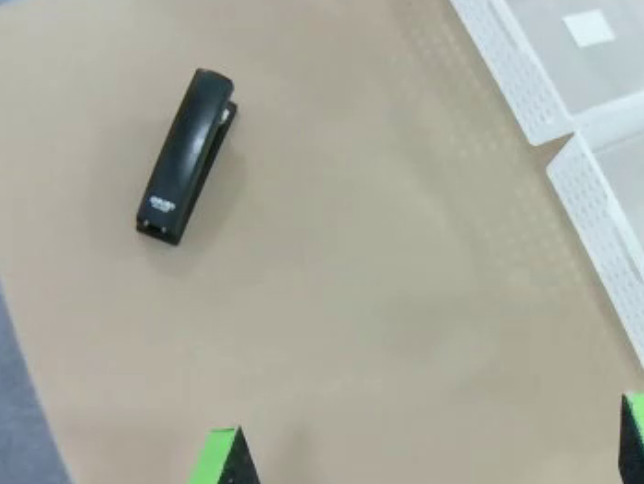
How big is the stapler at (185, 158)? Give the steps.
True span ≈ 12.0 cm
Endpoints: (151, 235), (223, 75)
Span in pixels = √((223 - 151)² + (235 - 75)²) = 175 px
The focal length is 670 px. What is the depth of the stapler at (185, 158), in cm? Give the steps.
Distance from the camera = focal length × true span / span in pixels = 670 × 12.0 / 175 = 45.9 cm
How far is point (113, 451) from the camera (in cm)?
41.0
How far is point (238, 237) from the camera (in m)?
0.476
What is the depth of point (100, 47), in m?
0.489
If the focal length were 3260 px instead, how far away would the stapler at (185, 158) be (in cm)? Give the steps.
Distance from the camera = focal length × true span / span in pixels = 3260 × 12.0 / 175 = 223.5 cm
